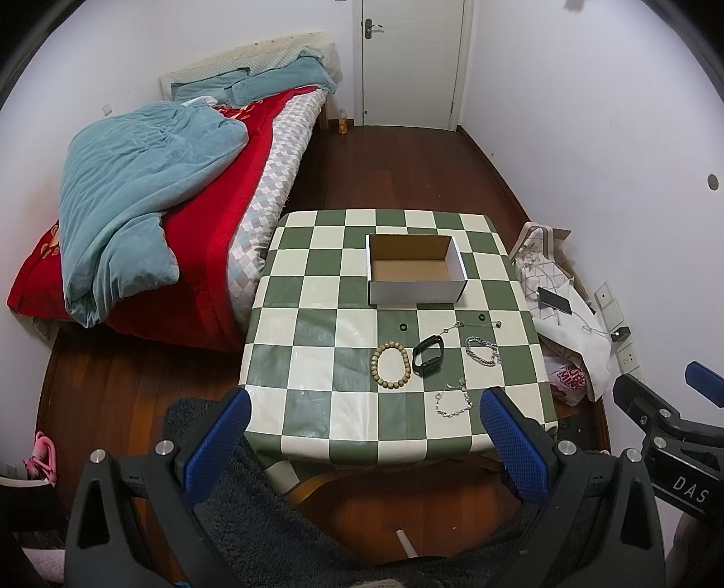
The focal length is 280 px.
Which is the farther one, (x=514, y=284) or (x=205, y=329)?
(x=205, y=329)

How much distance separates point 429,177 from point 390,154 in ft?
1.268

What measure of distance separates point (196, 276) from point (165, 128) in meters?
0.875

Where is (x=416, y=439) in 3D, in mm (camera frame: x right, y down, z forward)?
(81, 203, 387)

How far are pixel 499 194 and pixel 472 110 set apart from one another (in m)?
0.891

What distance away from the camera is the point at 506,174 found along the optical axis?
4.748 ft

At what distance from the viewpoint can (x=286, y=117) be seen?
3.542 feet

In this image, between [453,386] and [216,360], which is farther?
[216,360]

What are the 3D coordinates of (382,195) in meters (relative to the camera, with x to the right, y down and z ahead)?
(0.102, -0.616, 1.446)

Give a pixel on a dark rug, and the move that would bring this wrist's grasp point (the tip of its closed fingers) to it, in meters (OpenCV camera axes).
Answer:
(254, 498), offset (-0.150, 0.226, 0.162)

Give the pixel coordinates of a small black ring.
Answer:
(403, 327)

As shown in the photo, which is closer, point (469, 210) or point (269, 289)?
point (269, 289)

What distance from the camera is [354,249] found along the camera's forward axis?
604 mm

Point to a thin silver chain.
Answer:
(454, 400)

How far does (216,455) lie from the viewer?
2.99 inches

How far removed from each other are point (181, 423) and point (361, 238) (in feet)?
1.747

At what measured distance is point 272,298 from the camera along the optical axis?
531 mm

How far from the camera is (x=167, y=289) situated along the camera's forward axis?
567 mm

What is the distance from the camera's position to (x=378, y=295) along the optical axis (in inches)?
19.65

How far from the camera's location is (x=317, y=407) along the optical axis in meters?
0.416

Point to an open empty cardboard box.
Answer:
(415, 269)

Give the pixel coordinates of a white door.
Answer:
(410,64)

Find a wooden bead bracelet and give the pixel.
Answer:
(392, 364)
